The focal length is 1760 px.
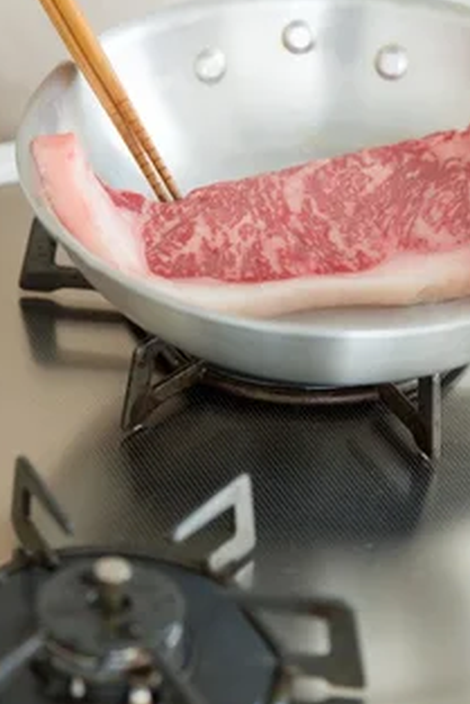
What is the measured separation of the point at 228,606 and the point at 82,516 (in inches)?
4.2

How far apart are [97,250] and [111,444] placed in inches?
3.4

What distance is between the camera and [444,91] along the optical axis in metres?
0.95

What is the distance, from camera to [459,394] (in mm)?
833

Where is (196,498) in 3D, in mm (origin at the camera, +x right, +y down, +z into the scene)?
(-16, 63, 756)

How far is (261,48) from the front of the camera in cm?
96

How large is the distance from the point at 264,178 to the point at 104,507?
8.7 inches

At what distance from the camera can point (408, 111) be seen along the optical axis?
956 millimetres

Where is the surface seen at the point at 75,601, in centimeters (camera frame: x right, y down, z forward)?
(-6, 9, 63)

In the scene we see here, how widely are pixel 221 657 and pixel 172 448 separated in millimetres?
168

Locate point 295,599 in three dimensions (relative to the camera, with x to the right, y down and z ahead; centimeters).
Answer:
(2, 9, 64)

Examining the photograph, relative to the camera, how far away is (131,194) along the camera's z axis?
2.85ft

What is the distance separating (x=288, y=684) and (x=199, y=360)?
218 mm

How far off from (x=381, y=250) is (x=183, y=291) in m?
0.10

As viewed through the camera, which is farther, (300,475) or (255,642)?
(300,475)

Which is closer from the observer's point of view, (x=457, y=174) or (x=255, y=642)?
(x=255, y=642)

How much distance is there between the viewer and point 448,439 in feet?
2.63

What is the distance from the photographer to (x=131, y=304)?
739 mm

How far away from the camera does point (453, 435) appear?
80 centimetres

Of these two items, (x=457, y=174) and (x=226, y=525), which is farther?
(x=457, y=174)

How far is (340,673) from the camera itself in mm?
646
